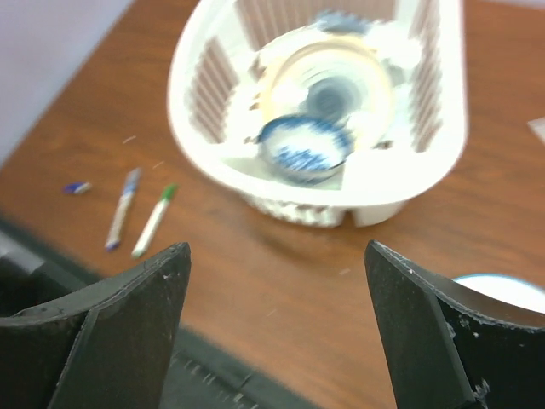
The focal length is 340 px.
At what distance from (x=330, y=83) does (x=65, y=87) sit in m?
0.55

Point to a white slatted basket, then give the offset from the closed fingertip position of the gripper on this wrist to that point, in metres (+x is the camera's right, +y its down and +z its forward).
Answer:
(451, 128), offset (0.167, -0.096, 0.169)

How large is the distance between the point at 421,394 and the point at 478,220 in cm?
41.7

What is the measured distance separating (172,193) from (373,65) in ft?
1.18

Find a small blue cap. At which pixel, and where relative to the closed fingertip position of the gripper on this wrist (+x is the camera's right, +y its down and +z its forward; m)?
(78,188), offset (-0.338, -0.053, 0.413)

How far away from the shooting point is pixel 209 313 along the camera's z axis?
18.03 inches

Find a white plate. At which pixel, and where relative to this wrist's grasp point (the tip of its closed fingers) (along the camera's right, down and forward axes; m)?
(503, 289), offset (0.270, 0.077, 0.246)

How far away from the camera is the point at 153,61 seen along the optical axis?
0.66 meters

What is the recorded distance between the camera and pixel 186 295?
0.47 m

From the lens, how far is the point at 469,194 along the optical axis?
455 millimetres

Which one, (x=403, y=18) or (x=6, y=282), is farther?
(x=403, y=18)

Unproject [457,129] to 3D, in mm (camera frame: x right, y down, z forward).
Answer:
(171, -77, 318)

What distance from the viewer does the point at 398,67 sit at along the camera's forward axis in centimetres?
49.5

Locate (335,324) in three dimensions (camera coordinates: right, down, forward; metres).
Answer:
(0.071, 0.146, 0.426)

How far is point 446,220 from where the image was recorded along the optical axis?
17.64 inches

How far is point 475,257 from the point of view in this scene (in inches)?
16.73

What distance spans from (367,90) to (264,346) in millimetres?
381

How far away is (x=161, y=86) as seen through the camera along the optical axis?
2.060 feet

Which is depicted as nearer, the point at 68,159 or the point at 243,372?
the point at 243,372

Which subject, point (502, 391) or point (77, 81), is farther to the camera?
point (77, 81)
